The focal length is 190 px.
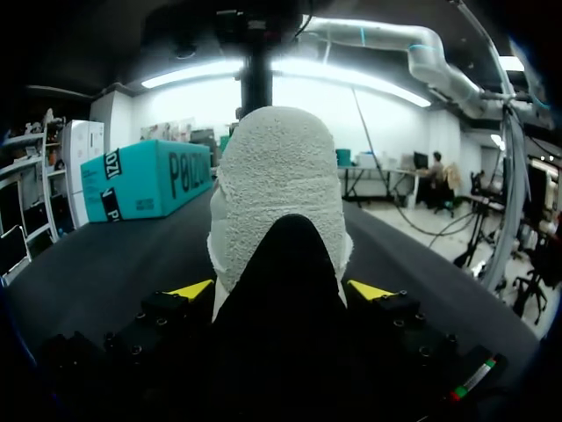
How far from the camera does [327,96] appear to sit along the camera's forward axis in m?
2.846

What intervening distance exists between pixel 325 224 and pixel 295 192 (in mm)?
23

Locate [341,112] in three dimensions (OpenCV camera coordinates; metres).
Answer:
(1.106, -1.930, 2.952)

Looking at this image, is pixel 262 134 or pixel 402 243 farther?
pixel 402 243

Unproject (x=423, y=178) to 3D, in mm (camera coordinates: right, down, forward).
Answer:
(3004, -798, 3032)

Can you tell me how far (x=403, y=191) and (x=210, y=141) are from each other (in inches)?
150.69

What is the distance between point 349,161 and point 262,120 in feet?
9.905

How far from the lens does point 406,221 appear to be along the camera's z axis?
243.3cm

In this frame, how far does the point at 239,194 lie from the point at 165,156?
334 millimetres

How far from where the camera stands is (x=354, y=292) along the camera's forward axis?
8.7 centimetres

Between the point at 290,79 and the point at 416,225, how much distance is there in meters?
3.234

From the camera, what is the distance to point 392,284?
13.1cm

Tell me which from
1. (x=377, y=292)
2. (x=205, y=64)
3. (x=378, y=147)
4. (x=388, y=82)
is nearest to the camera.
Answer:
(x=377, y=292)

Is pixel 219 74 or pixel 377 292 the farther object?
pixel 219 74

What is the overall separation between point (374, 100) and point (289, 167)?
161.89 inches

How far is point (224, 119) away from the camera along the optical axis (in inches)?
108.76

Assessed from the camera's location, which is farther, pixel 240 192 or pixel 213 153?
pixel 213 153

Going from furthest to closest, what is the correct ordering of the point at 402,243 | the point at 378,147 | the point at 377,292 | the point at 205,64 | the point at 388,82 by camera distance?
1. the point at 378,147
2. the point at 388,82
3. the point at 205,64
4. the point at 402,243
5. the point at 377,292

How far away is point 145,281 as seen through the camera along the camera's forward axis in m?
0.132

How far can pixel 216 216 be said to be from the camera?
0.322 feet

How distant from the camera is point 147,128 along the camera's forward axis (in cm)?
257.2

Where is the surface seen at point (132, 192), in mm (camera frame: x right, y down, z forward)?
(-310, -47, 291)

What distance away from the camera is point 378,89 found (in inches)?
111.24
